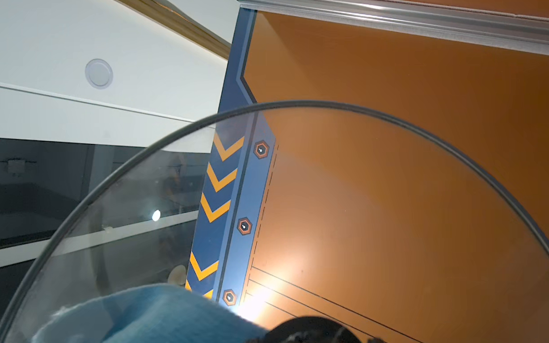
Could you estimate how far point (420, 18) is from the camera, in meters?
0.594
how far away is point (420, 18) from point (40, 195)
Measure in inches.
106.1
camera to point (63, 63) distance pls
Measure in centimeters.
154.6
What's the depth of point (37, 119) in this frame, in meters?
1.532
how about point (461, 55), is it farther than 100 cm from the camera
No.
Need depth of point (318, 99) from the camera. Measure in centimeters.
71.8
